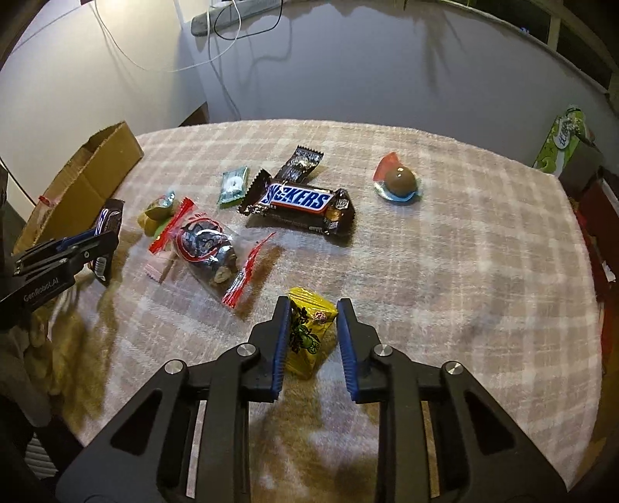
**Question:** The spot at column 124, row 348 from the small black packet at column 302, row 163, distance in inches?
**Answer:** Roughly 8.4 inches.

**Question:** Depth of the small green packet at column 232, row 185 from the viewer in inches?
**Answer:** Roughly 7.8 inches.

**Question:** What's the distance between the small green packet at column 232, row 185 and the spot at column 352, row 310 in inches?
**Answer:** Roughly 6.0 inches.

**Question:** Camera-to-small black packet at column 302, row 163 range in inches?
**Answer:** Roughly 7.7 inches.

**Question:** distance from camera to the spot at column 124, row 348 in inches?
**Answer:** Roughly 5.0 inches.

**Question:** The spot at column 293, row 424 and the spot at column 409, row 268: distance in inches?
**Answer:** Roughly 4.6 inches.

**Question:** Distance of the spot at column 352, row 310 from the lens in inches?
**Answer:** Roughly 4.2 inches.

